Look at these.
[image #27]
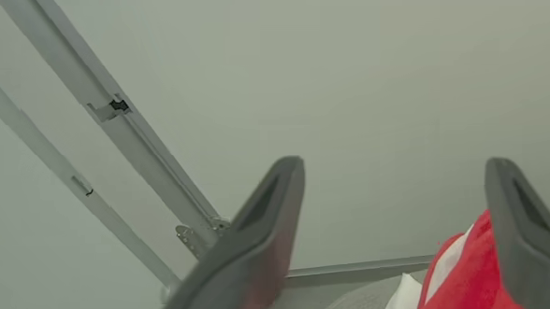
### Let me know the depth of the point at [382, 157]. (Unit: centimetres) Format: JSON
{"estimate_cm": 63.3}

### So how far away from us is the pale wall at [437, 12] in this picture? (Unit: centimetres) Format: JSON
{"estimate_cm": 48.2}

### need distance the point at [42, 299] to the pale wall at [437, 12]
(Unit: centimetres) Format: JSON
{"estimate_cm": 55.4}

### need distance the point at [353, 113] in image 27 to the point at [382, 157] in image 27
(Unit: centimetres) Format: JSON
{"estimate_cm": 8.1}

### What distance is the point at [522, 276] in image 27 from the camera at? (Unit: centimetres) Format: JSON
{"estimate_cm": 7.4}

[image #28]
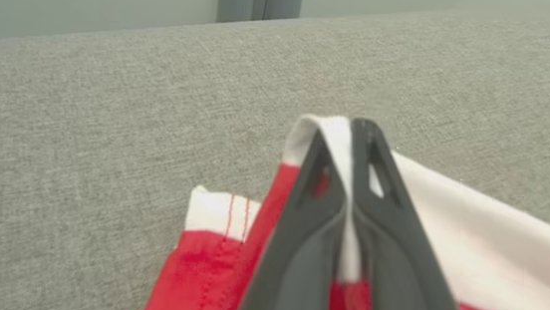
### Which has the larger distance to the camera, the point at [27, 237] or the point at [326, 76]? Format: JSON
{"estimate": "point at [326, 76]"}

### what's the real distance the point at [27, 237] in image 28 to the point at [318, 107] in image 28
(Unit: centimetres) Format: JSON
{"estimate_cm": 11.2}

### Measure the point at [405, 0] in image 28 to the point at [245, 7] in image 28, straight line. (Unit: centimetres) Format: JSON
{"estimate_cm": 24.3}

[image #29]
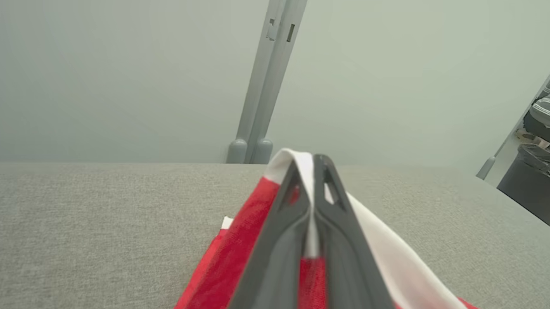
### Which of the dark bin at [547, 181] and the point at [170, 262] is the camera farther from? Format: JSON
{"estimate": "dark bin at [547, 181]"}

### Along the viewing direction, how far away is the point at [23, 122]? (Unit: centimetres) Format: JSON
{"estimate_cm": 52.5}

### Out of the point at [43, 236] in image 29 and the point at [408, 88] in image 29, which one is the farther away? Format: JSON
{"estimate": "point at [408, 88] in image 29"}

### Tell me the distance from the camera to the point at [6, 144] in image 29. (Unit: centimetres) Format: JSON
{"estimate_cm": 53.4}

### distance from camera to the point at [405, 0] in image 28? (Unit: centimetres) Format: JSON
{"estimate_cm": 65.5}

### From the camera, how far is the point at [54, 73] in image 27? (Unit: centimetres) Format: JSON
{"estimate_cm": 67.7}

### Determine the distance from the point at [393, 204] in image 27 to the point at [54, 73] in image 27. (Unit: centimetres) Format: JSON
{"estimate_cm": 50.1}

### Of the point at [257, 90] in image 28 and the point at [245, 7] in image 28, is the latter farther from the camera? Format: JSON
{"estimate": true}

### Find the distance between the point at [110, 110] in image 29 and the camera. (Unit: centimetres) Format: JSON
{"estimate_cm": 56.3}

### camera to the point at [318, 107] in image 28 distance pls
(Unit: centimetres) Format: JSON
{"estimate_cm": 20.4}

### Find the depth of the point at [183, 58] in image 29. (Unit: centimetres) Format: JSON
{"estimate_cm": 55.6}

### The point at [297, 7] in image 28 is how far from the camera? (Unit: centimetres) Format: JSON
{"estimate_cm": 59.1}

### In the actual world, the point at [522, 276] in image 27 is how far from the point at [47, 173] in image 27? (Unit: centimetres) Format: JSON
{"estimate_cm": 63.7}

